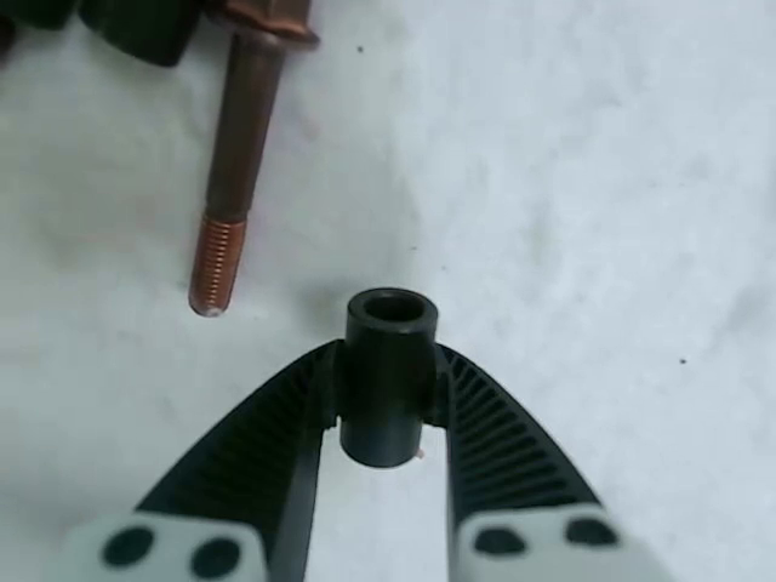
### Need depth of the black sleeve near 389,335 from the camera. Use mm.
112

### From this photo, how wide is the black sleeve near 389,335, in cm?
2.0

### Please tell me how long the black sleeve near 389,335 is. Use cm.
4.2

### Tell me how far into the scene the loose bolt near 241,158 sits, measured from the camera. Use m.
0.115

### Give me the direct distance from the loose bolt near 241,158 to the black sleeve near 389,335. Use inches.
1.9

